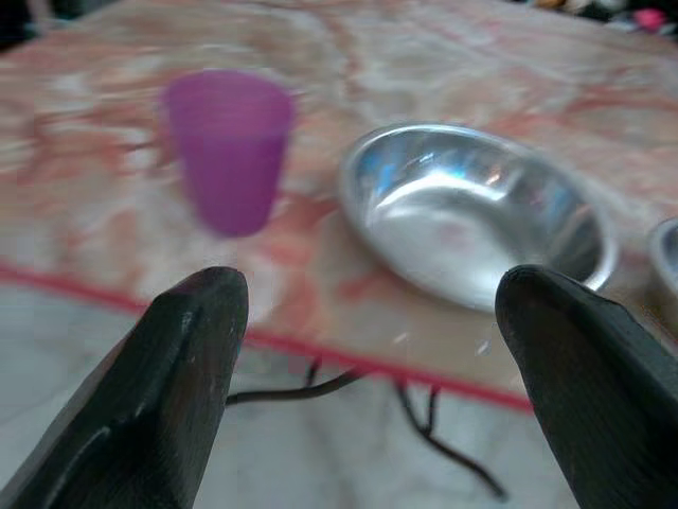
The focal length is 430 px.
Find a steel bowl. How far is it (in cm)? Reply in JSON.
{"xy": [458, 206], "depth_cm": 30.5}
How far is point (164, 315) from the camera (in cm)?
6.9
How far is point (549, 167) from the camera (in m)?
0.291
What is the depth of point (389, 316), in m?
0.242
